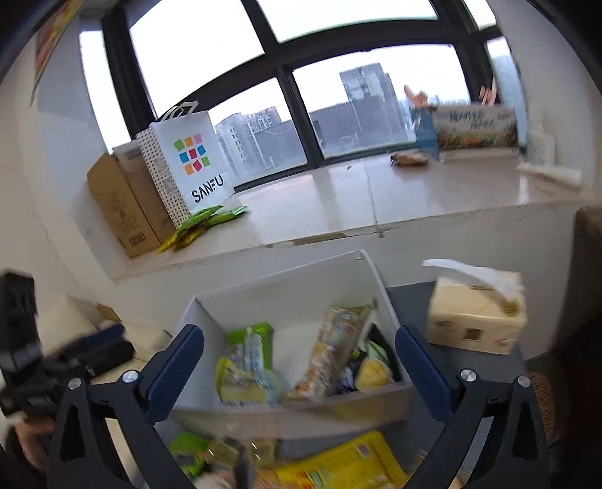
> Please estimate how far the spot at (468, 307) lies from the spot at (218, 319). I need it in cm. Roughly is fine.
About 39 cm
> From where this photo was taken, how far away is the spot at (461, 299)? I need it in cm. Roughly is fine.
About 23 cm
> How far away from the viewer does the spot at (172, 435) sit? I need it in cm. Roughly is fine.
About 26 cm
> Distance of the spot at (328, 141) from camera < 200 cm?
Yes
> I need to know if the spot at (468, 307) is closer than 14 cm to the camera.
No
